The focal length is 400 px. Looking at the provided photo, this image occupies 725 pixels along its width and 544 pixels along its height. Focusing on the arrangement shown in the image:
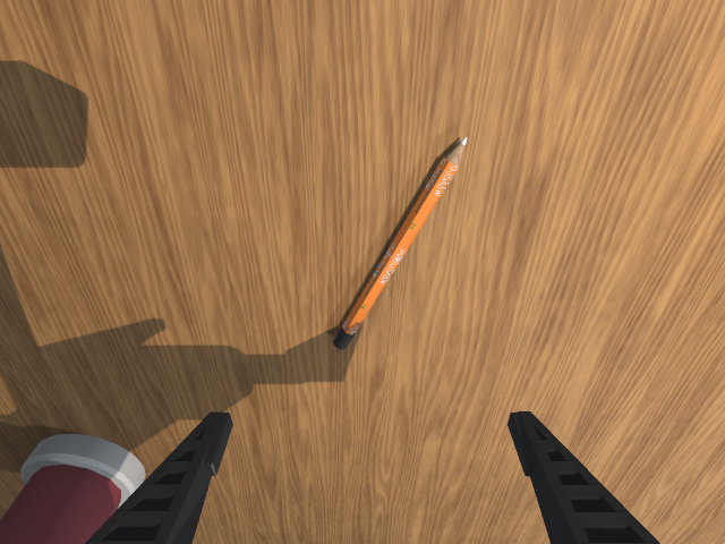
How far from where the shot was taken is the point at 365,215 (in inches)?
8.50

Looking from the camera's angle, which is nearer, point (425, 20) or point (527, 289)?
point (425, 20)

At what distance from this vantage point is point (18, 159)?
0.20 m

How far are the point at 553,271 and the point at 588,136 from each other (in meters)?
0.08

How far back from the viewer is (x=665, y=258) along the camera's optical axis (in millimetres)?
228

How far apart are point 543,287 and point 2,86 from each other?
0.29m

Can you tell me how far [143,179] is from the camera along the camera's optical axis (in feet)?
0.68

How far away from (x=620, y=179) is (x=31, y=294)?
341 mm

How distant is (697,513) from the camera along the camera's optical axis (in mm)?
382

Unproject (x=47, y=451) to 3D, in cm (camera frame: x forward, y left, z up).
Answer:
(31.4, 24.5, -13.9)

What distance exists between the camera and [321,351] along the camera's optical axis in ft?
0.89

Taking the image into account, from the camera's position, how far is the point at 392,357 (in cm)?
27.4

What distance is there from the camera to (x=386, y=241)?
0.22 metres

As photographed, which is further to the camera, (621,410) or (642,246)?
(621,410)

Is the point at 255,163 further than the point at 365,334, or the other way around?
the point at 365,334

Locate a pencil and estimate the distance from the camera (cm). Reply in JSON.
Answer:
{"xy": [401, 243], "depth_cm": 21.4}

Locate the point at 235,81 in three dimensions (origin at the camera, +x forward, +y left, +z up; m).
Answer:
(0.180, 0.057, 0.085)

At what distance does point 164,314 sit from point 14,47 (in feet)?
0.49
